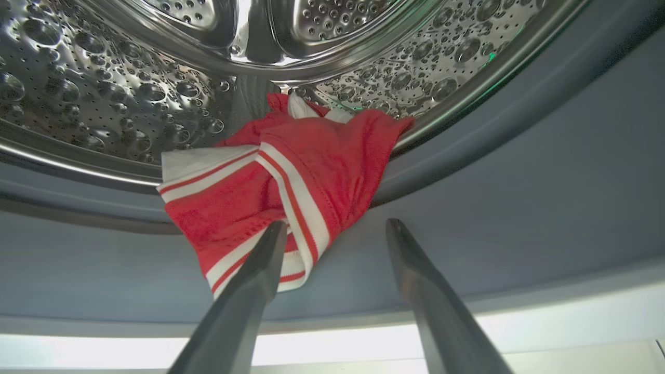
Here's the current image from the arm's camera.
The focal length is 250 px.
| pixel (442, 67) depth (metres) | 0.27 |
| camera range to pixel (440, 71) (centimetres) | 28 |
